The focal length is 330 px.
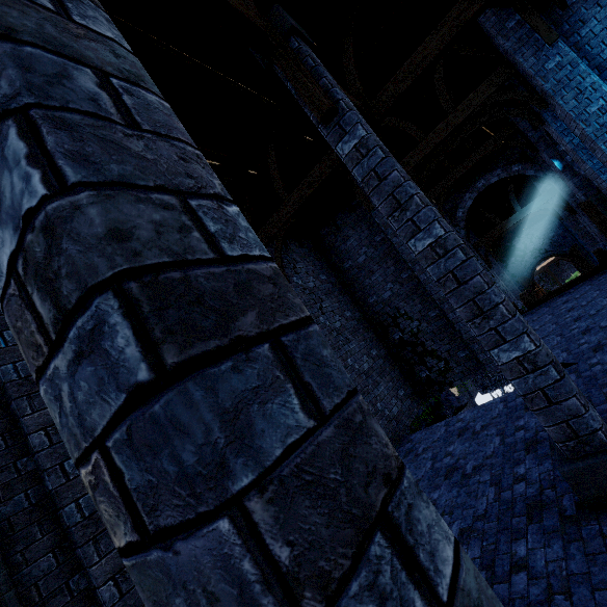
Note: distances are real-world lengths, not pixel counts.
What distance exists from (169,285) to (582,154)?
41.6 ft

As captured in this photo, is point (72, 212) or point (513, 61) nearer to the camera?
point (72, 212)

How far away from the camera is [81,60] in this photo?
2.75 feet

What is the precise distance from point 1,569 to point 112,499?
4647 mm

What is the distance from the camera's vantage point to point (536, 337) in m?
3.72

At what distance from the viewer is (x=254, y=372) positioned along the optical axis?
2.04ft

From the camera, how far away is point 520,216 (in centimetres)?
1668

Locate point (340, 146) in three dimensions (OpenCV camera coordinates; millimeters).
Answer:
(498, -2103, 4438)

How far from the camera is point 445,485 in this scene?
5.71 metres

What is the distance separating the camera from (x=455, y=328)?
10.4 m

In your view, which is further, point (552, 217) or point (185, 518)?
point (552, 217)

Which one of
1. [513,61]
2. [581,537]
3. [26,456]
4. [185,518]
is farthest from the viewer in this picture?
[513,61]

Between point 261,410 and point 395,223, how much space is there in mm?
4018

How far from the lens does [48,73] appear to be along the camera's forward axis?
73 centimetres

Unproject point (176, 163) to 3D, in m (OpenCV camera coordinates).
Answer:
(-0.32, -0.35, 0.85)

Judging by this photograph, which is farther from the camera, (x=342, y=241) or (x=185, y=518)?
(x=342, y=241)

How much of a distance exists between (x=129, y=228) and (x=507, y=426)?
7462mm

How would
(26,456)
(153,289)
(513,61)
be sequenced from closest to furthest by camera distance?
(153,289)
(26,456)
(513,61)

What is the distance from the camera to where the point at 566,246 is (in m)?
22.4

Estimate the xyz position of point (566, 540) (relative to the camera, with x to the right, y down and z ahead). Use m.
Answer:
(2.74, 2.47, 3.35)

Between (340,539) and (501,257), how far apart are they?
28674 mm

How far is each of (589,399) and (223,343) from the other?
7003mm

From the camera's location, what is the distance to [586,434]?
136 inches
